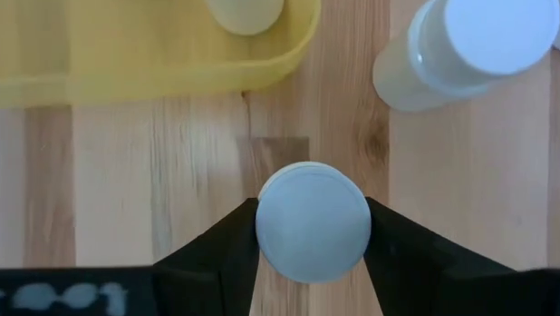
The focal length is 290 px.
| the loose bottle at 473,44 or pixel 235,183 in front | The loose bottle at 473,44. |
| pixel 391,274 vs pixel 56,44 nearer | Pixel 391,274. |
| real distance the loose bottle at 473,44 to pixel 391,274 | 7 cm. |
| depth reading for pixel 117,145 | 16 cm. |
| pixel 209,189 depth value | 16 cm. |
| pixel 306,224 distance from viewpoint | 9 cm. |
